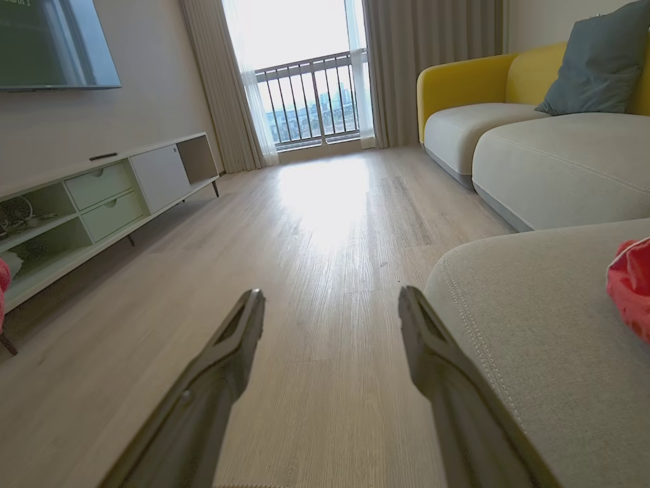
How far back from the lens is the spot at (x=355, y=102)? (in metres)
3.45 metres

Estimate the distance between the camera and the spot at (x=267, y=122). (in metres)
3.54 metres

How much is the distance from the spot at (x=405, y=172) to the spot at (x=435, y=72)? (in metres)
0.84 metres

Tell me the distance from the camera to the spot at (x=435, y=72). (in metres)
2.48 metres

Say whether the spot at (x=355, y=294) is located less than 2.2 metres from the camera that shot this. Yes or no?
yes

From where this photo was taken, how far away is the spot at (x=405, y=172)? (in metres)
2.31 metres

Judging from the image, how far is the spot at (x=106, y=310) from the spot at (x=355, y=102)? (in metres)
2.97 metres

